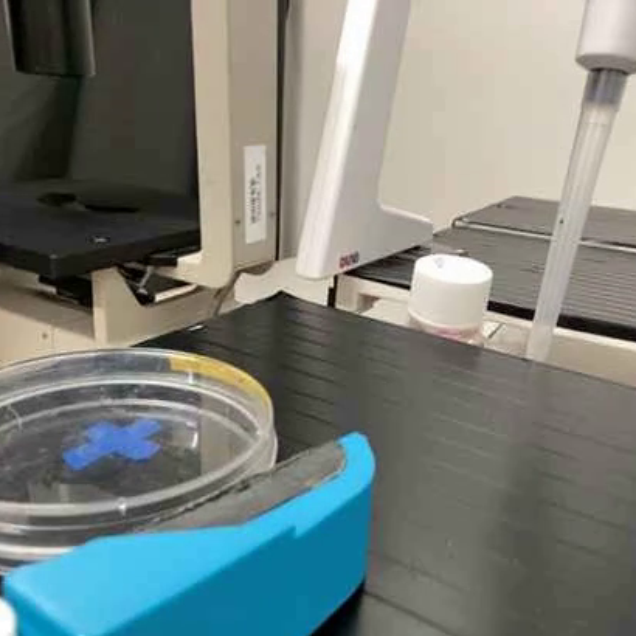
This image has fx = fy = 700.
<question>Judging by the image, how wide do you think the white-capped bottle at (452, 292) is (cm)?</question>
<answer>4.1 cm</answer>
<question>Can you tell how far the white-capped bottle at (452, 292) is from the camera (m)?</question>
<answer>0.355 m</answer>
